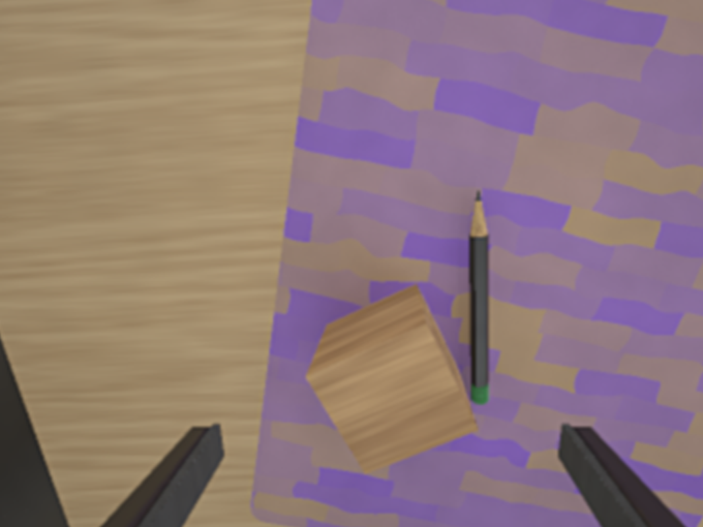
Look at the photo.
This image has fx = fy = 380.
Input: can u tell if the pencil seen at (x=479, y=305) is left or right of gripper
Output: Pretty sure it's right.
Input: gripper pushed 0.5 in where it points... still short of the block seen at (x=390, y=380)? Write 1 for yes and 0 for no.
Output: 1
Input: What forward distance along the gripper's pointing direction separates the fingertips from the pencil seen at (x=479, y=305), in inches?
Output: The pencil seen at (x=479, y=305): 2.8 in.
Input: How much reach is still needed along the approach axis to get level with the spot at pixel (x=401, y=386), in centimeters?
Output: About 3.0 cm along the axis.
